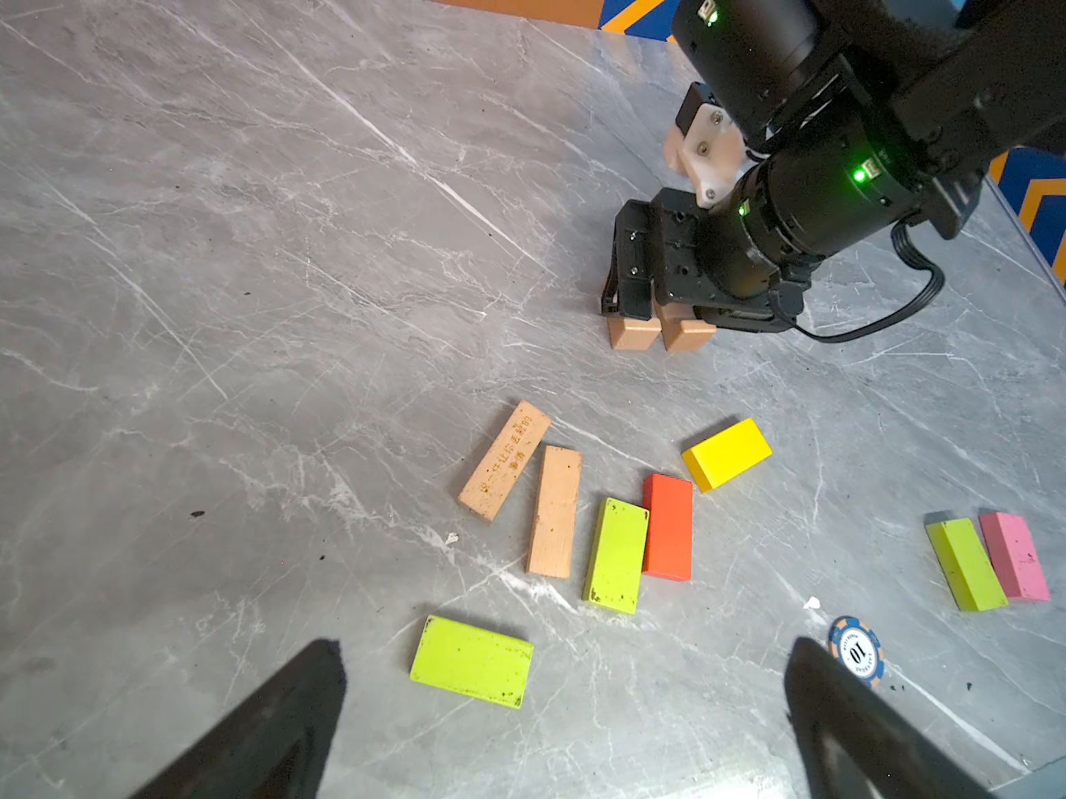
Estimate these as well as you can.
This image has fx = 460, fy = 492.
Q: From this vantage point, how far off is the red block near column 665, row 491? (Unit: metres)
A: 0.309 metres.
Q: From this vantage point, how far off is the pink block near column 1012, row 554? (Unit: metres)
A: 0.355 metres.
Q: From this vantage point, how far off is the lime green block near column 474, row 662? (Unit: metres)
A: 0.244 metres.
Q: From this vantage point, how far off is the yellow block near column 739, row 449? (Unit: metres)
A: 0.334 metres.
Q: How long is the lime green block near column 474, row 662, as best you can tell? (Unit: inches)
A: 2.3 inches.
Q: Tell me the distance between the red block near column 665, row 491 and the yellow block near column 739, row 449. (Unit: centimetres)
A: 6.8 centimetres.
